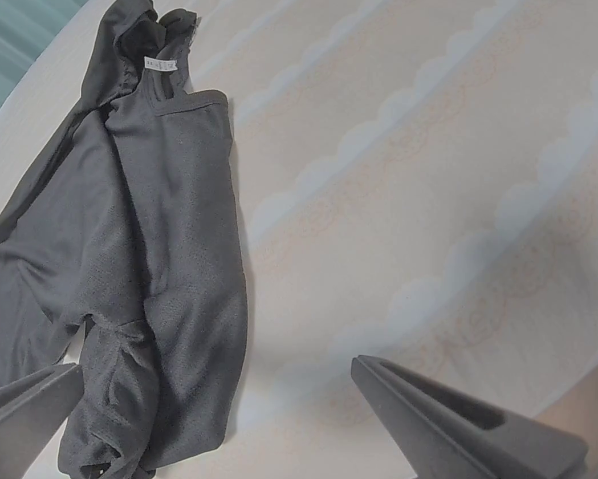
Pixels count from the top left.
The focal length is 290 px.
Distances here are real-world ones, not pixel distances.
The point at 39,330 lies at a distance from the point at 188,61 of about 278 mm.
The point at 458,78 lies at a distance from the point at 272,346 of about 159 mm.
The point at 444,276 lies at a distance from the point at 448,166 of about 48 mm.
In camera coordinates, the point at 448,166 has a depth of 129 mm.
